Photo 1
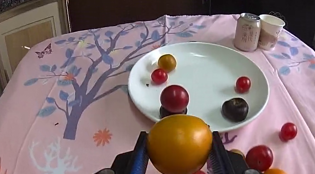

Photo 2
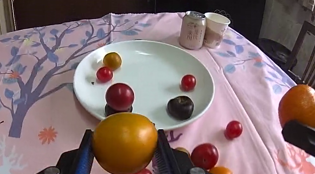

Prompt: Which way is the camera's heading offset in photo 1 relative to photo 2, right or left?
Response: Left.

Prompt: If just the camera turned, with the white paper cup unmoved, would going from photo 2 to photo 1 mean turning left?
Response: Yes.

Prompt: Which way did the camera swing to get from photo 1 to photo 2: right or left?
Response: Right.

